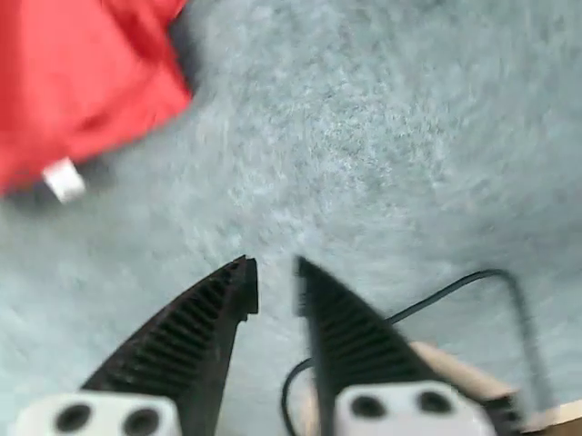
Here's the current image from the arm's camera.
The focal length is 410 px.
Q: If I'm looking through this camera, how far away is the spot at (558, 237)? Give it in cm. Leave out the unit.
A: 20.8
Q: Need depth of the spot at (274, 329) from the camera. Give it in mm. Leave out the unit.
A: 253
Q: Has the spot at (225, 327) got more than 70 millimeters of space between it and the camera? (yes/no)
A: yes
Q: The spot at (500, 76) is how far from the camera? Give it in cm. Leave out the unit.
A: 18.2
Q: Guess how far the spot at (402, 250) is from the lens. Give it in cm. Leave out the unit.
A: 22.1
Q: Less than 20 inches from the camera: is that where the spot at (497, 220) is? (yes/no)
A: yes
